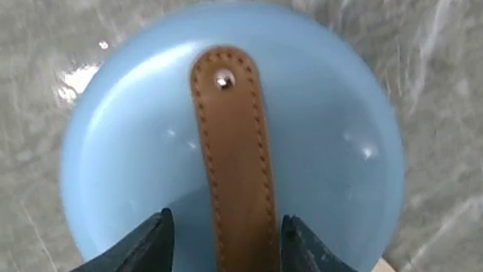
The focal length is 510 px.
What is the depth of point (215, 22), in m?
0.145
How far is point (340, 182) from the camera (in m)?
0.153
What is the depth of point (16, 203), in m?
0.316
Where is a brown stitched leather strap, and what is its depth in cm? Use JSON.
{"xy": [224, 73], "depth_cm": 14.0}
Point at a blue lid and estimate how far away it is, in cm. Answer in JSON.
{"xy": [132, 160], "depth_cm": 14.9}
